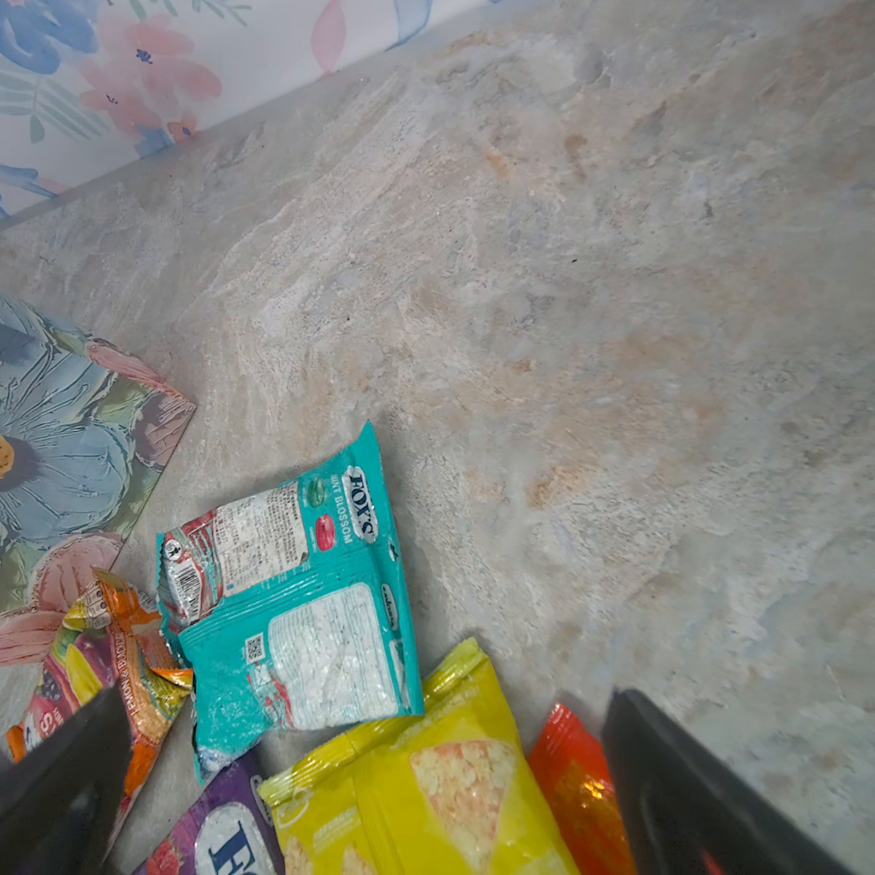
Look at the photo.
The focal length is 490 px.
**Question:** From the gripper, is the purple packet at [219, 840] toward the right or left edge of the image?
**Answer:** Left.

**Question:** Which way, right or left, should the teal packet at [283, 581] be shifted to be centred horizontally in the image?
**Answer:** Right.

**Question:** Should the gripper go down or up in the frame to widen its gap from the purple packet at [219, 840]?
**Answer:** Up.

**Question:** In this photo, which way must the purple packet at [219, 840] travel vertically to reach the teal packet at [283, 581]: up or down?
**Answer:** Up.

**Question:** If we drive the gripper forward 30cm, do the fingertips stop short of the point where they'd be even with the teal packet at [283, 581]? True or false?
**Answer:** False.

